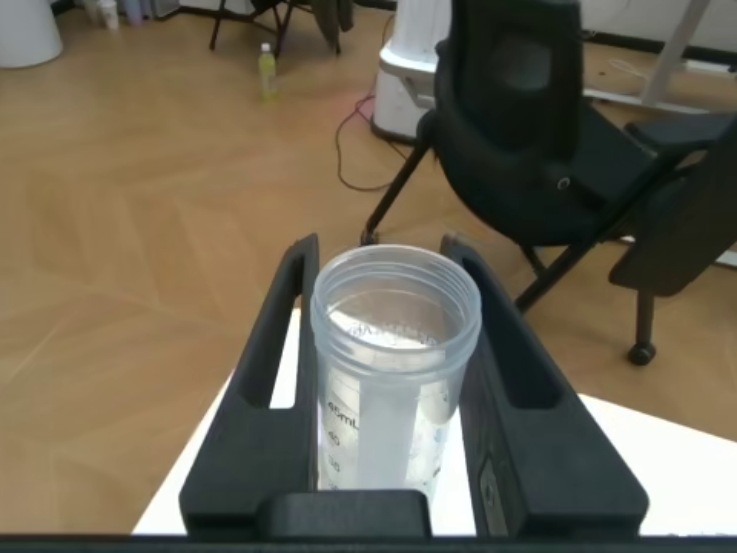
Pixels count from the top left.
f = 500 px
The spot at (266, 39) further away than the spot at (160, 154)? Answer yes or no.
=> yes
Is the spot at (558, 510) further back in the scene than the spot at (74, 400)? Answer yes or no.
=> no
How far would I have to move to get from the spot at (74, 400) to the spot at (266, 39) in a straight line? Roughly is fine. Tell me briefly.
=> 200 centimeters
